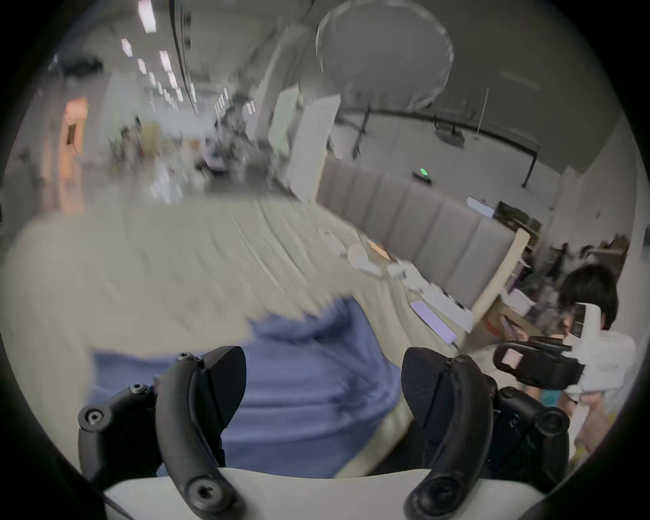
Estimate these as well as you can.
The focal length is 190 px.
- measured depth of the spot at (182, 343): 255 mm.
- camera-to-spot at (365, 399) distance: 253 mm.
- camera range to the spot at (272, 368): 279 mm.
- the spot at (259, 324) depth (from camera): 352 mm.
- the spot at (191, 347) depth from viewpoint: 256 mm.
- distance camera to the spot at (360, 419): 219 mm.
